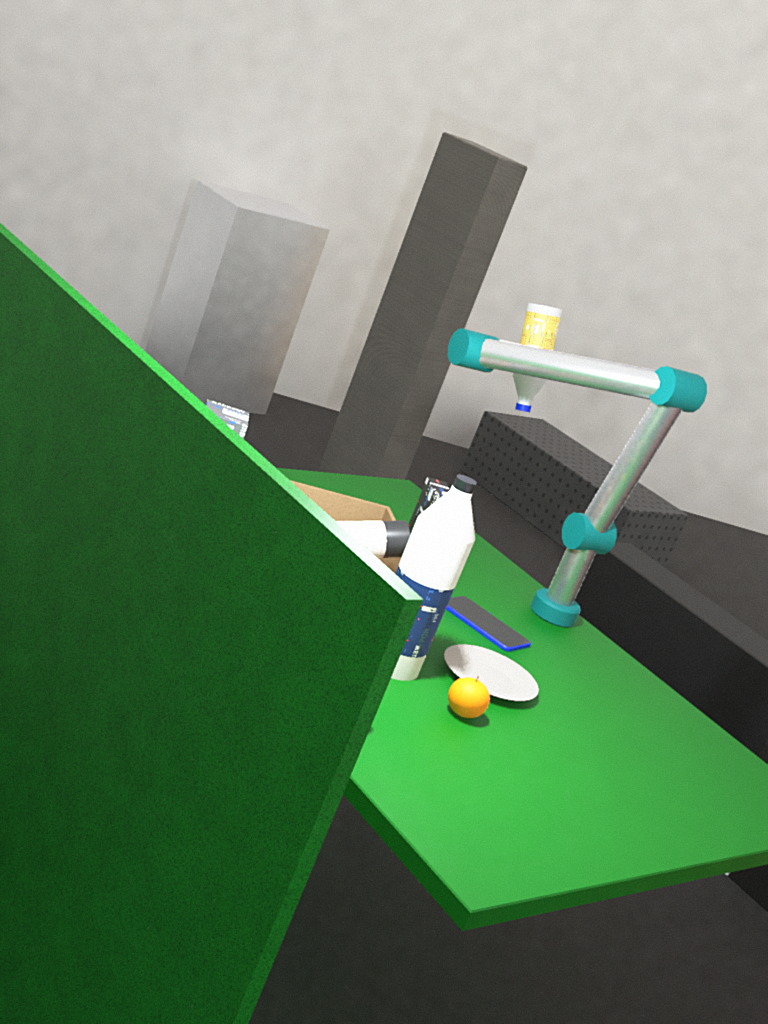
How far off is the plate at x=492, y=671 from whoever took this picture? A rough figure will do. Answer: About 7 ft
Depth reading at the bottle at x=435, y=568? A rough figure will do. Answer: About 6 ft
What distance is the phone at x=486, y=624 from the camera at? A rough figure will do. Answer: About 7 ft
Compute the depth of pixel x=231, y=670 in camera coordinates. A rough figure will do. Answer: About 4 ft
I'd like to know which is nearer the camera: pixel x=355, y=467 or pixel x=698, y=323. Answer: Pixel x=355, y=467
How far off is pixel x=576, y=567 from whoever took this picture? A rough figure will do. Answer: About 8 ft
